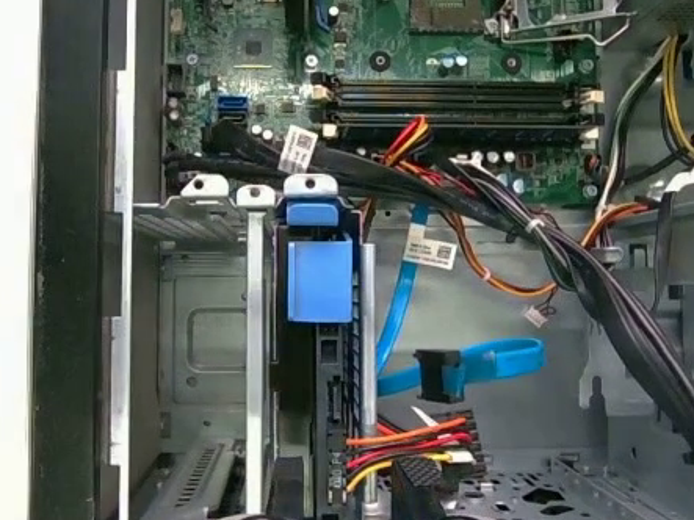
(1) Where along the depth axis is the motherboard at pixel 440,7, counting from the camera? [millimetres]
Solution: 351mm.
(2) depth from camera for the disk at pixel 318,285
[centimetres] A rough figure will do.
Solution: 20cm.
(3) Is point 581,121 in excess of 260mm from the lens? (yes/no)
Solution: Yes.
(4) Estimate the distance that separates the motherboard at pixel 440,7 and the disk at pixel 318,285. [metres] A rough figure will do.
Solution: 0.22m.
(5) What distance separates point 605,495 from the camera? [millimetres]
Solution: 303mm.
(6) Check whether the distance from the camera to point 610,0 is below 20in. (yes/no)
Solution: Yes.
